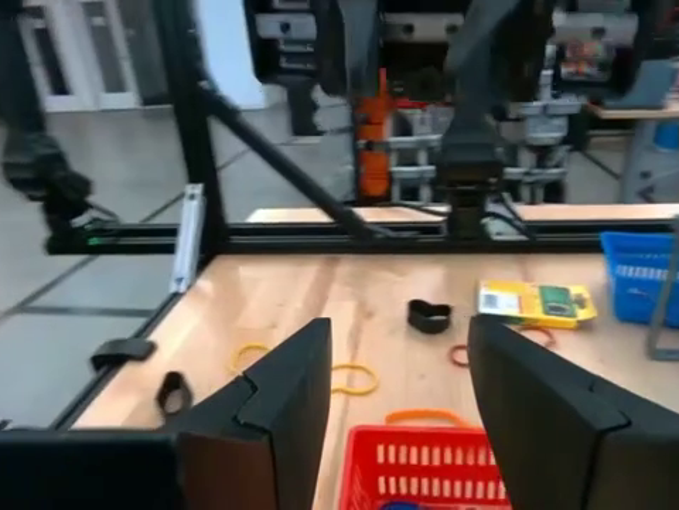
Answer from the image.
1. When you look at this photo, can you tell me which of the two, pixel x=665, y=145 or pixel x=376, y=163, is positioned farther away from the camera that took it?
Pixel x=665, y=145.
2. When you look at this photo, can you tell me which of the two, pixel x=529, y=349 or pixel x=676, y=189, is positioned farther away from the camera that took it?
Pixel x=676, y=189.
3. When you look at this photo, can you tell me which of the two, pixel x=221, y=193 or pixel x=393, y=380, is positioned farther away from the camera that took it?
Pixel x=221, y=193.
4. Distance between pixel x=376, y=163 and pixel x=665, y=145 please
2.510 m.
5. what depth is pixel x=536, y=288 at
0.511 m.
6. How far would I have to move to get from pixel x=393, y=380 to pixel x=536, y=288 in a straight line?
0.214 m.
